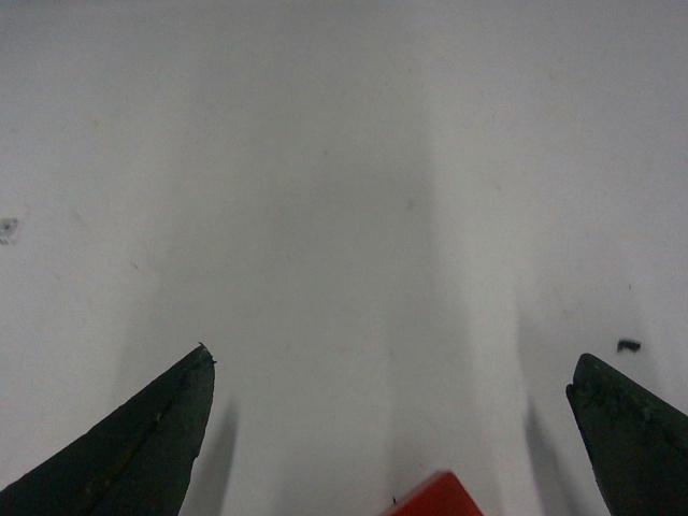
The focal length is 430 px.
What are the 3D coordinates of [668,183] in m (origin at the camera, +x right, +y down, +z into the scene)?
(0.119, -0.032, 0.162)

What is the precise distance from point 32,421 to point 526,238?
7.22 inches

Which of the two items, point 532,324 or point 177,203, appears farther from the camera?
point 177,203

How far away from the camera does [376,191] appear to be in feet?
0.573

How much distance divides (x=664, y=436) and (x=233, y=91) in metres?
0.212

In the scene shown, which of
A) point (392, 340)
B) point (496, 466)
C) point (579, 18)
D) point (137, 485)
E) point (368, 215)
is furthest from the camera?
point (579, 18)

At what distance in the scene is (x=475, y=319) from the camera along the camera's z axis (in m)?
0.145

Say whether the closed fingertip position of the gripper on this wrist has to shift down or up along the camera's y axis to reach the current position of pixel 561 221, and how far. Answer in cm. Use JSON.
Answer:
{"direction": "up", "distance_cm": 4.0}

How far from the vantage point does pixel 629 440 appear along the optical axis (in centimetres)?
8.1

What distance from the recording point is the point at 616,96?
18.6cm

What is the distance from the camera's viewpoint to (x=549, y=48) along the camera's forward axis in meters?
0.204

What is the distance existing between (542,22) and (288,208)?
0.160 metres

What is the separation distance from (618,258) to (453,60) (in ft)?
0.395

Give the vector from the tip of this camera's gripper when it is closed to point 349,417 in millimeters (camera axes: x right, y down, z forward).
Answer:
(-10, 24, 34)

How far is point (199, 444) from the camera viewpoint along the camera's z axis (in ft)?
0.304

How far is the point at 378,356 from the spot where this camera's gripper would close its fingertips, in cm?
4.2

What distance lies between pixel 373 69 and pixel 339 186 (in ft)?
0.238

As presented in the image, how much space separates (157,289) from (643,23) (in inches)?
9.90

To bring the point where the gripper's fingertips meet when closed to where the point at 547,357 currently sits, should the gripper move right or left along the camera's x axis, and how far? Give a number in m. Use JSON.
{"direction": "right", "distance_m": 0.053}

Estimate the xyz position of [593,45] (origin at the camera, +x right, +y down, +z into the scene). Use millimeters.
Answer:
(113, -105, 202)

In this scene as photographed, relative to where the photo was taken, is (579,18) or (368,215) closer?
(368,215)

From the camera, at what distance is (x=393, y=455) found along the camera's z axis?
0.422ft

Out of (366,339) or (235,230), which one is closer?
(366,339)

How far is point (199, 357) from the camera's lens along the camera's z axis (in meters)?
0.092

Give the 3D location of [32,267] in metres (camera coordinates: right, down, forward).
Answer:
(-0.131, 0.000, 0.175)

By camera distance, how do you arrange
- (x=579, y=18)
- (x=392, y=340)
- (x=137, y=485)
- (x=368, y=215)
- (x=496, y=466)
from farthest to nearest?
1. (x=579, y=18)
2. (x=368, y=215)
3. (x=392, y=340)
4. (x=496, y=466)
5. (x=137, y=485)

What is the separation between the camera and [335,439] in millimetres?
132
